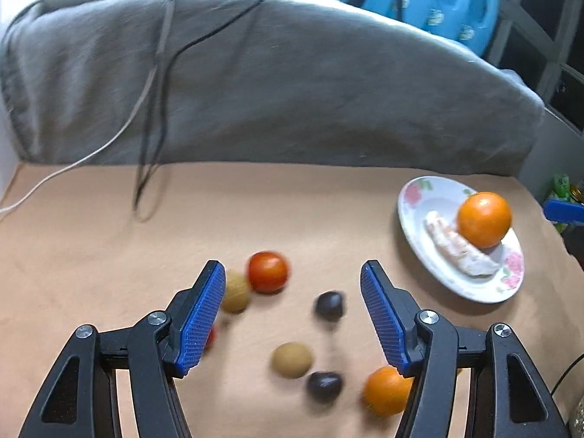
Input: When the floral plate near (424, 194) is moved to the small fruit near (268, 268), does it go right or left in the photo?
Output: Left
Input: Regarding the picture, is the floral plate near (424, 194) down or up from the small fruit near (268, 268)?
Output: Up
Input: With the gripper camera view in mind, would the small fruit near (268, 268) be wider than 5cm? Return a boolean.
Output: False
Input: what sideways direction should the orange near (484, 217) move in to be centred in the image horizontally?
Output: Left
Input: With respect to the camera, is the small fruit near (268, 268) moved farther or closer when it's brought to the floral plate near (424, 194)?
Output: Farther
